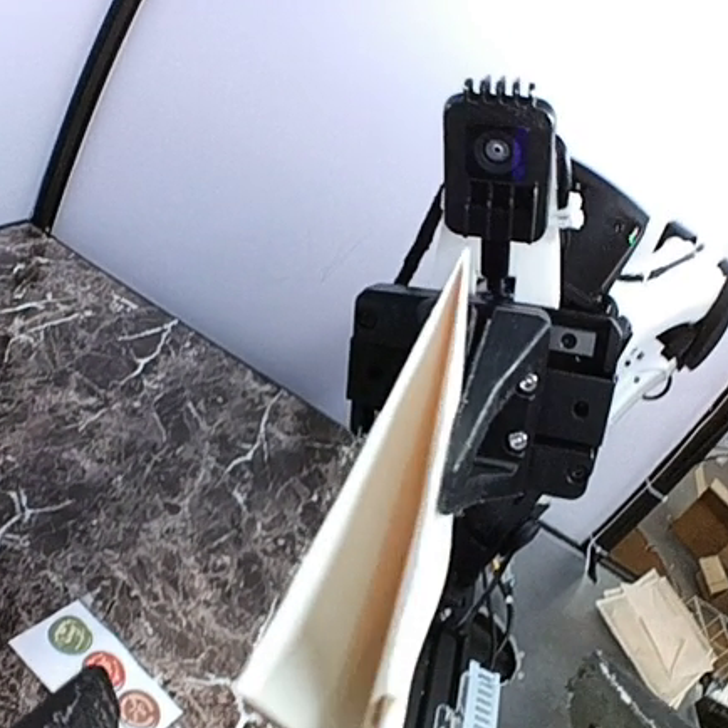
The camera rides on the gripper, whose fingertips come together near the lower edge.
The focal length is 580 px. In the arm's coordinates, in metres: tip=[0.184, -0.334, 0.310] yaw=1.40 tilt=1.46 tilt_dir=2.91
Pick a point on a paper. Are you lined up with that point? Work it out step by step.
Paper: pixel (331, 668)
Spot straight below the gripper: below the picture
Gap right in the picture ≈ -0.012 m
Gap up in the picture ≈ -0.007 m, ignoring height (the point only appears above the landing spot because of the viewpoint)
Picture right, in the arm's axes = (cos(yaw), sin(yaw)) = (cos(1.40), sin(1.40)) = (0.170, 0.985)
Picture up, in the arm's axes = (-sin(yaw), cos(yaw)) = (-0.985, 0.170)
Move = gap right · picture right + gap up · picture up = -0.012 · (0.170, 0.985) + (-0.007) · (-0.985, 0.170) = (0.005, -0.013) m
Goal = tip + move = (0.184, -0.334) + (0.005, -0.013) = (0.189, -0.347) m
Length of the move = √(0.005² + (-0.013)²) = 0.014 m
Lined up (within 0.02 m)? 0.014 < 0.02, so yes
